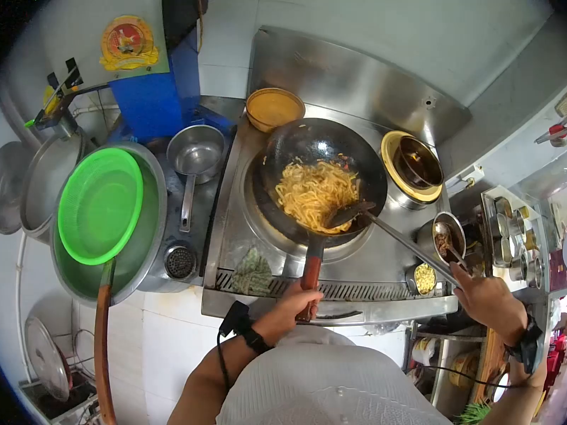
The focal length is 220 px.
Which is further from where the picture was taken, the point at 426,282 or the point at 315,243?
the point at 426,282

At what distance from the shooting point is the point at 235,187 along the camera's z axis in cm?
63.9

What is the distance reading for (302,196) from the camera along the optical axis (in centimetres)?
54.2

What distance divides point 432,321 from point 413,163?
100.2 centimetres

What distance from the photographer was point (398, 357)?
1171mm

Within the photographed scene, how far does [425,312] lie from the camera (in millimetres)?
560

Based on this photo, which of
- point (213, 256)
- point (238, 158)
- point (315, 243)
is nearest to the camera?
point (315, 243)

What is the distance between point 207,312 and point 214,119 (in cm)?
58.1

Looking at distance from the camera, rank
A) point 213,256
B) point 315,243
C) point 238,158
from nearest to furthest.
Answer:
point 315,243
point 213,256
point 238,158

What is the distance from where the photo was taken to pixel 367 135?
79.5 centimetres

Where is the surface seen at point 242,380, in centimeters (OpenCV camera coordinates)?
(-5.9, 22.1, 22.1)

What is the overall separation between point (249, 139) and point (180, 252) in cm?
42.4

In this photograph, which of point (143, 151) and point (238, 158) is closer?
point (143, 151)

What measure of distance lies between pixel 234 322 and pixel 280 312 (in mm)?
84

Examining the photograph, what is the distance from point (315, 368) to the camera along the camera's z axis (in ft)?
0.70

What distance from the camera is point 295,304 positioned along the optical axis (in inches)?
14.64

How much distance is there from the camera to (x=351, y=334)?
115.7 centimetres

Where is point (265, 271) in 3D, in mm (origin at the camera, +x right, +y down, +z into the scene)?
(-50, 156, 564)

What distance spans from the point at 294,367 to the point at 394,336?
1.44m

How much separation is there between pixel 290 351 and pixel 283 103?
74.3 cm

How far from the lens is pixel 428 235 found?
0.67m

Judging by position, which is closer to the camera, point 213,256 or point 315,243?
point 315,243

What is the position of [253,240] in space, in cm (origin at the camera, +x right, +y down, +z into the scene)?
(-8.4, 7.8, 59.9)
